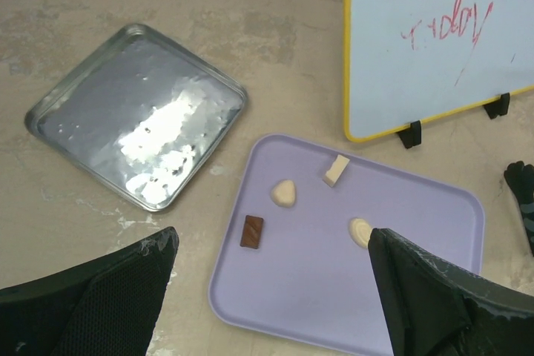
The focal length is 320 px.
Would the gripper still be short of the tray @ (138, 114) after advancing 50 cm in the direction it points? Yes or no?
No.
Would the gripper still be short of the brown bar after advancing 30 cm in the direction it points? Yes or no?
No.
need to line the fingers up with the brown bar, which way, left or right?
That's left.
